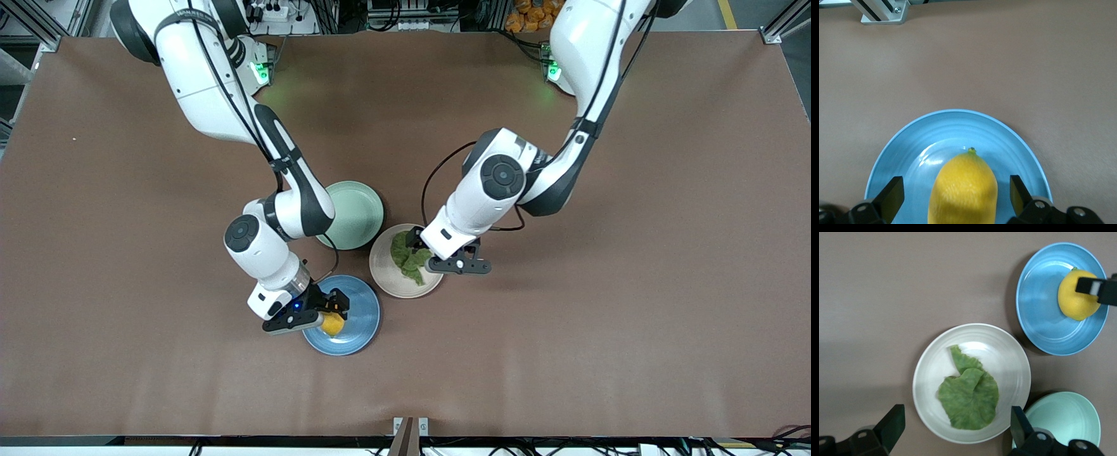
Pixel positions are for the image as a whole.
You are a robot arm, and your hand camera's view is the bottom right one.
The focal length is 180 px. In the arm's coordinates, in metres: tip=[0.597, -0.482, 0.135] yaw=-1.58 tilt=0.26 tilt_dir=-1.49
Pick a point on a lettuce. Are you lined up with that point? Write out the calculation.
Lettuce: pixel (968, 396)
Going straight down, the gripper lands at: (941, 379)
Error right in the picture ≈ 0.040 m
Error up in the picture ≈ -0.029 m
Picture right, in the arm's axes = (cos(yaw), sin(yaw)) = (cos(-1.58), sin(-1.58)) = (-0.009, -1.000)
Picture up, in the arm's axes = (-sin(yaw), cos(yaw)) = (1.000, -0.009)
Move = error right × picture right + error up × picture up = 0.040 × (-0.009, -1.000) + (-0.029) × (1.000, -0.009) = (-0.029, -0.040) m
Target = tip + move = (0.597, -0.482) + (-0.029, -0.040) = (0.568, -0.522) m
Length of the move = √((-0.029)² + (-0.040)²) = 0.049 m
Lined up (within 0.02 m)? 0.049 ≥ 0.02, so no
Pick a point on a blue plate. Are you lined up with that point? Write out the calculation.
Blue plate: pixel (1042, 302)
Going straight down, the gripper lands at: (941, 379)
Error right in the picture ≈ 0.187 m
Error up in the picture ≈ 0.129 m
Picture right, in the arm's axes = (cos(yaw), sin(yaw)) = (cos(-1.58), sin(-1.58)) = (-0.009, -1.000)
Picture up, in the arm's axes = (-sin(yaw), cos(yaw)) = (1.000, -0.009)
Move = error right × picture right + error up × picture up = 0.187 × (-0.009, -1.000) + 0.129 × (1.000, -0.009) = (0.127, -0.188) m
Target = tip + move = (0.597, -0.482) + (0.127, -0.188) = (0.724, -0.670) m
Length of the move = √(0.127² + (-0.188)²) = 0.227 m
Lined up (within 0.02 m)? 0.227 ≥ 0.02, so no
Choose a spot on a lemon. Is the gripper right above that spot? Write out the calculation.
Lemon: pixel (1077, 294)
Going straight down, the gripper lands at: (941, 379)
Error right in the picture ≈ 0.221 m
Error up in the picture ≈ 0.136 m
Picture right, in the arm's axes = (cos(yaw), sin(yaw)) = (cos(-1.58), sin(-1.58)) = (-0.009, -1.000)
Picture up, in the arm's axes = (-sin(yaw), cos(yaw)) = (1.000, -0.009)
Move = error right × picture right + error up × picture up = 0.221 × (-0.009, -1.000) + 0.136 × (1.000, -0.009) = (0.134, -0.222) m
Target = tip + move = (0.597, -0.482) + (0.134, -0.222) = (0.731, -0.704) m
Length of the move = √(0.134² + (-0.222)²) = 0.259 m
Lined up (within 0.02 m)? 0.259 ≥ 0.02, so no
